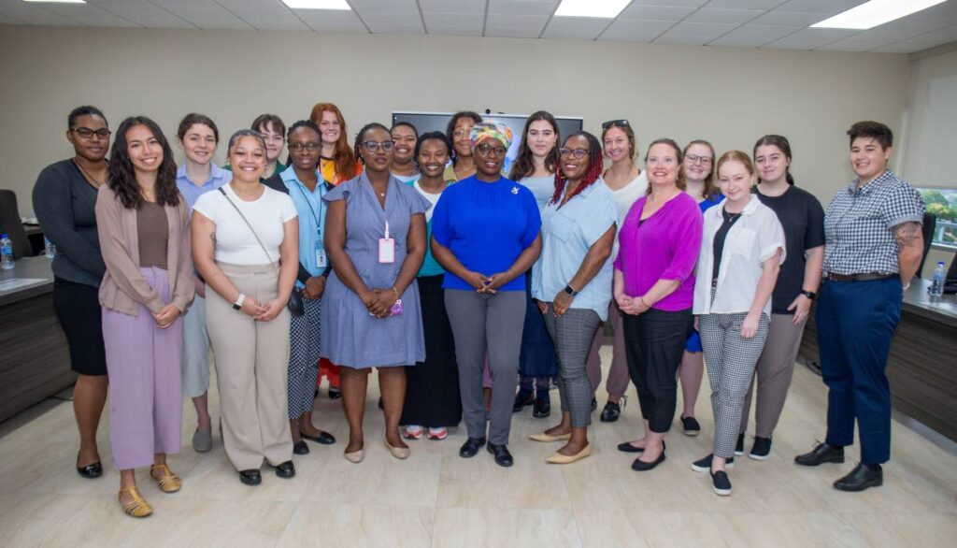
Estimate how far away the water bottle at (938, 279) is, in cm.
362.7
